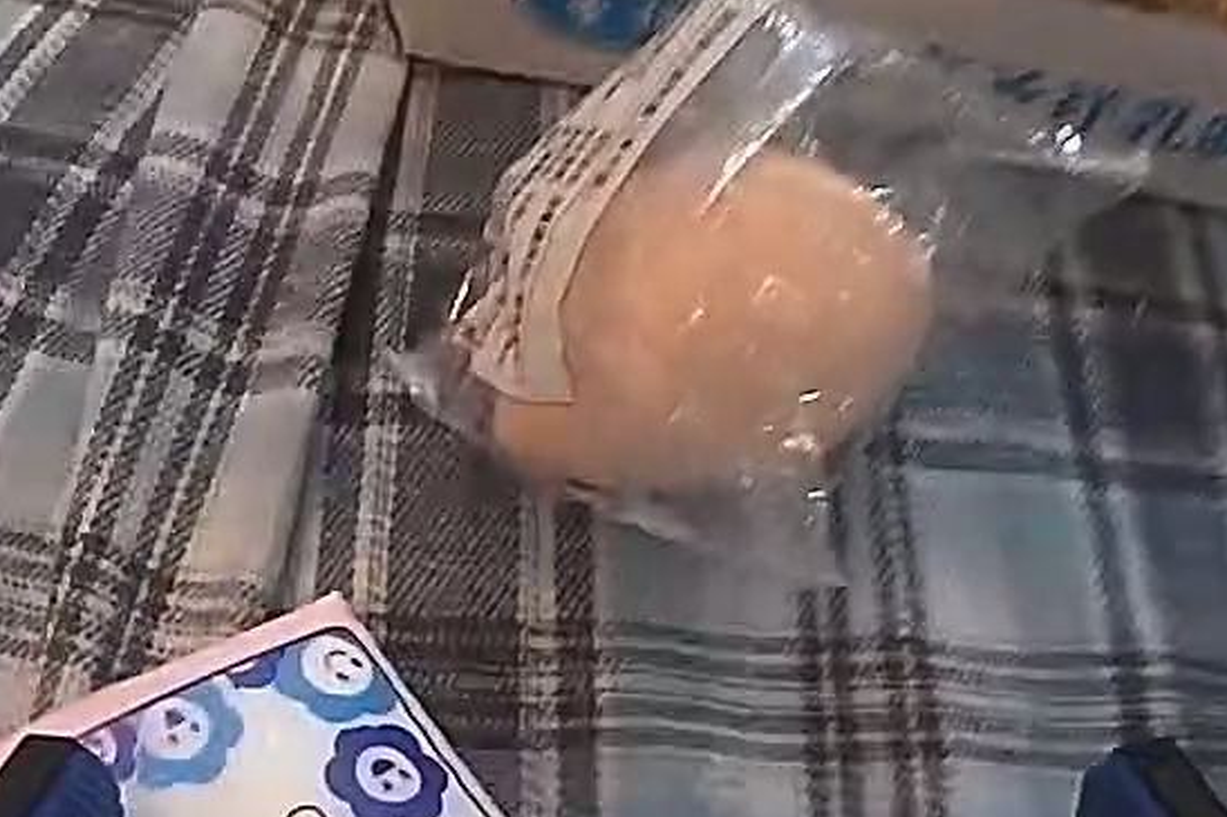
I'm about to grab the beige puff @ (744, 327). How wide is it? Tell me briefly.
Maybe 37 millimeters.
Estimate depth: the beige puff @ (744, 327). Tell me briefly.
The beige puff @ (744, 327) sits about 144 millimeters away.
